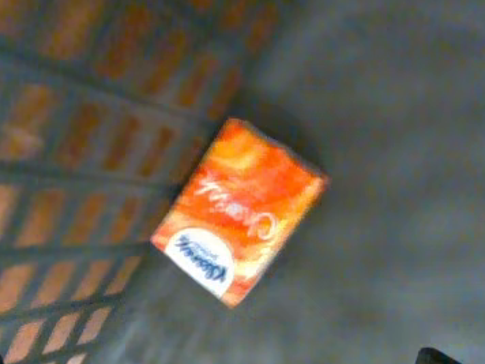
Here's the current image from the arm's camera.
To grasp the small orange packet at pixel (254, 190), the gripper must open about 2.1 in.
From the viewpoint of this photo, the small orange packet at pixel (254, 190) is 8.1 in away.
